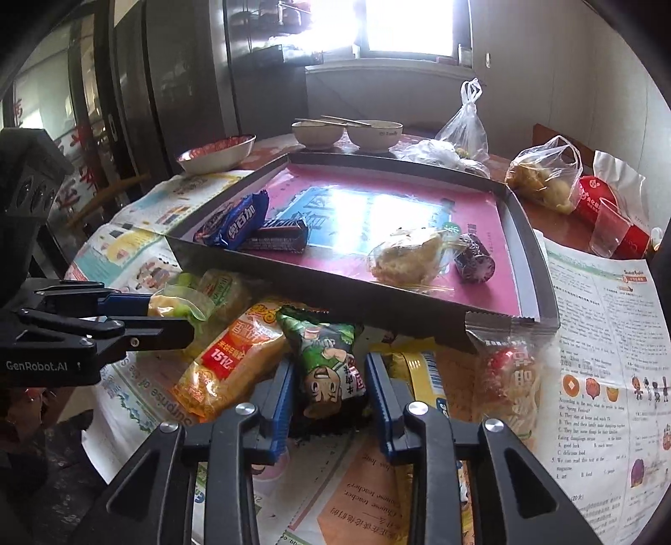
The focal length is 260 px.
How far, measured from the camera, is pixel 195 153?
0.45 meters

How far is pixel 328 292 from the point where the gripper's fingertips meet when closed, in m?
0.04

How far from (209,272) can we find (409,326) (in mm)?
140

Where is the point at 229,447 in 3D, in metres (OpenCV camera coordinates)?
(-0.029, 0.044, 0.060)

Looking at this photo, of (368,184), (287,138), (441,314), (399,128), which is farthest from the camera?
(287,138)

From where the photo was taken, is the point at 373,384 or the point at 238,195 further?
the point at 238,195

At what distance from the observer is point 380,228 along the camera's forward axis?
225 millimetres

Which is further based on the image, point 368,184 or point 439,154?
point 439,154

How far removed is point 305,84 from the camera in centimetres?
101.8

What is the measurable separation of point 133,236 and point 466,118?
0.60 metres

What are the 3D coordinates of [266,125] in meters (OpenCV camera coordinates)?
(-0.287, -0.731, 0.926)

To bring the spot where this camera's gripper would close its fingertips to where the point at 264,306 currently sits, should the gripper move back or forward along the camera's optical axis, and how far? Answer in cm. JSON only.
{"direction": "forward", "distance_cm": 2.1}

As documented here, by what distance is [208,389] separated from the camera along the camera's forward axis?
0.11 m

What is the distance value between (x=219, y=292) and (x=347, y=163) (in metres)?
0.25

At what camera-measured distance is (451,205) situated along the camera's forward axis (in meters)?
0.25

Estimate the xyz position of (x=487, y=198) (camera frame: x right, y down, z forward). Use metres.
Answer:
(0.183, -0.112, 0.250)

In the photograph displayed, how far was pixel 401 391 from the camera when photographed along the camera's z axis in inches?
3.56

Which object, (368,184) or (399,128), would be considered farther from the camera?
(399,128)

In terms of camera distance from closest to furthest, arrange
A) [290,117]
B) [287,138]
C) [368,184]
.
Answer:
[368,184], [287,138], [290,117]

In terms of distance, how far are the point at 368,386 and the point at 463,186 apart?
27.8 centimetres

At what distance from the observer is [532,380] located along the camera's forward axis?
8.6 centimetres

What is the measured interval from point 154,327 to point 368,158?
0.30 metres

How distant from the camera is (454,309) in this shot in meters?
0.12

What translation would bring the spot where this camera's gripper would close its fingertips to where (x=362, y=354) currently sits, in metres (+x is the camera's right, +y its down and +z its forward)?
(0.017, -0.001, 0.020)

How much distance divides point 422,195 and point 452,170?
0.189 feet

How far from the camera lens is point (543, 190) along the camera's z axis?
0.28m

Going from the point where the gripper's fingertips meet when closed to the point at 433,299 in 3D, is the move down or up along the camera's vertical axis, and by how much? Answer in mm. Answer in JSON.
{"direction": "up", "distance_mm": 34}
